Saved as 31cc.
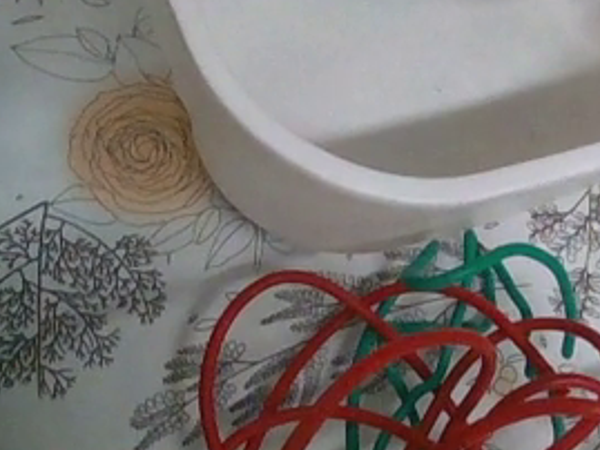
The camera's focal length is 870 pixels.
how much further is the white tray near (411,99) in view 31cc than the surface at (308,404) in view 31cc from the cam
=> Approx. 3.9 centimeters.
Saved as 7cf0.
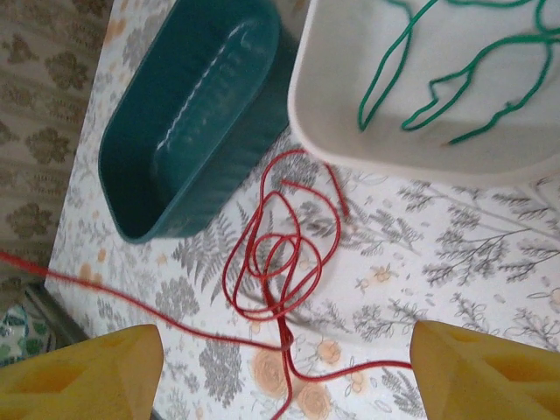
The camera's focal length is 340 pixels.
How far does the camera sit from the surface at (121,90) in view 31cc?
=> Approx. 23.7 centimeters.
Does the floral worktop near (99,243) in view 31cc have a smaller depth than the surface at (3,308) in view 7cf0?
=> Yes.
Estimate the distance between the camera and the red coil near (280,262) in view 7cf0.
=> Approx. 28.6 centimeters.
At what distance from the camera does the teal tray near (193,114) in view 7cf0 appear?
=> Approx. 38.3 centimeters.
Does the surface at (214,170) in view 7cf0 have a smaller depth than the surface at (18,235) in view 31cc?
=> No.
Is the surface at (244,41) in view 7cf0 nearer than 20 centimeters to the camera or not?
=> No.
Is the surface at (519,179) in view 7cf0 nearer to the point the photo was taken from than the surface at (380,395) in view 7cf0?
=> Yes.
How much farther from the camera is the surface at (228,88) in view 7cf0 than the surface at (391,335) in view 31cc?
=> 13.3 centimeters.
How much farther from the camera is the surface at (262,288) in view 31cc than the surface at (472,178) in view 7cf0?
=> 6.9 centimeters.
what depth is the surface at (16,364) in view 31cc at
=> Approx. 20.5 centimeters.
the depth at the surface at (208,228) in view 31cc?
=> Approx. 22.7 centimeters.
